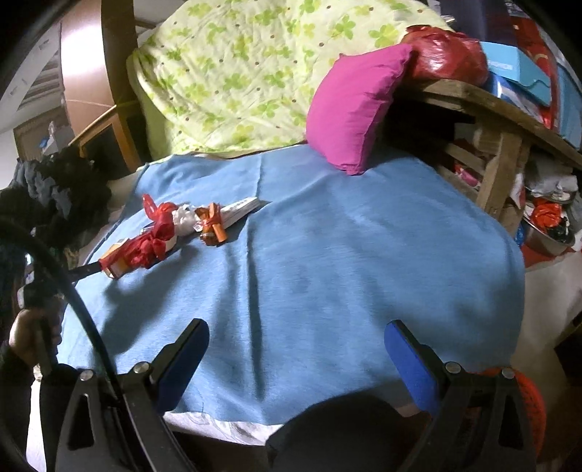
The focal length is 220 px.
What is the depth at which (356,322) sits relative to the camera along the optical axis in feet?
0.75

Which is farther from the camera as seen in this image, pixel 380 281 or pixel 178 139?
pixel 178 139

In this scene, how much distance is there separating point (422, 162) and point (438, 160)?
0.977ft

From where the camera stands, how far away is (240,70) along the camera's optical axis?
0.76 metres

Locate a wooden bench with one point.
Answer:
[502,120]

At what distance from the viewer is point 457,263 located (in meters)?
0.26

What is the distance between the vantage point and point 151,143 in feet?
3.04

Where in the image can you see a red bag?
(447, 55)

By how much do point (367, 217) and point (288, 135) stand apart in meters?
0.67

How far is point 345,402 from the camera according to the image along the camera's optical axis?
0.17 meters

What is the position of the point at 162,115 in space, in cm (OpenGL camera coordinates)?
(-68.1, 72.5, -83.8)

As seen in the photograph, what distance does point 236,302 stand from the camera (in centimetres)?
26.3

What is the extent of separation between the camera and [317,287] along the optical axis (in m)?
0.27

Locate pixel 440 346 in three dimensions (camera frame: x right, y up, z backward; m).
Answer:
(0.162, -0.102, -0.195)

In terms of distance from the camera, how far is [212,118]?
32.44 inches

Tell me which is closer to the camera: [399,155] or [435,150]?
[399,155]

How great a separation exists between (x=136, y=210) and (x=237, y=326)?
0.65m

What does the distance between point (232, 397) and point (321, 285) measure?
16.5cm

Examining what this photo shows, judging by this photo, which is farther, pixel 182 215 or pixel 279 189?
pixel 279 189
